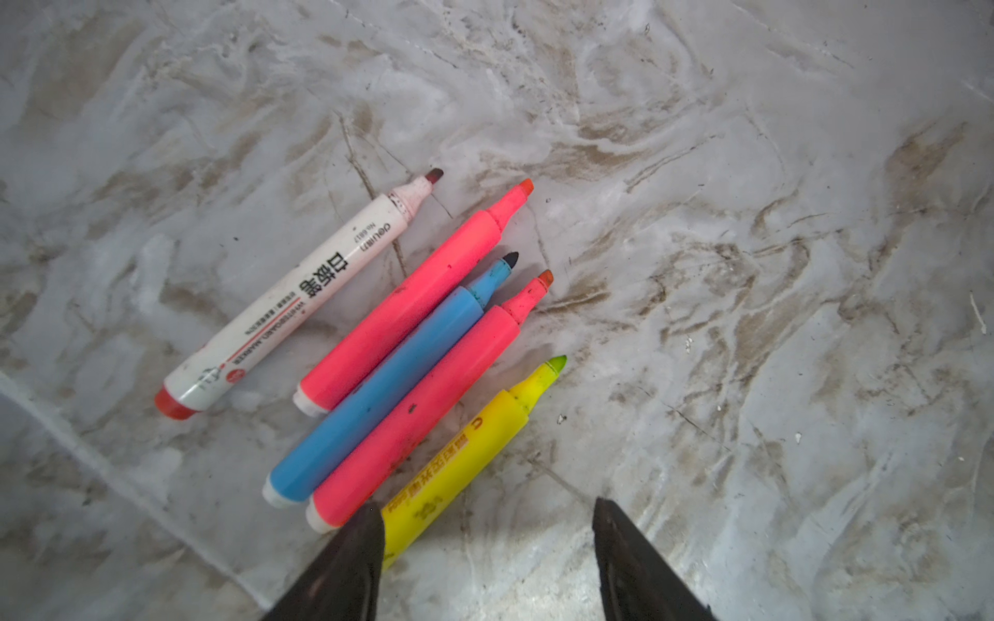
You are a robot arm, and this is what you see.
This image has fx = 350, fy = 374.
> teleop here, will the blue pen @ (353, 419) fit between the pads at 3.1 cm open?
Yes
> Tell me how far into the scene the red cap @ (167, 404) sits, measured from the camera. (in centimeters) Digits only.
12.0
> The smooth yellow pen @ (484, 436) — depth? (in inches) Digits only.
5.0
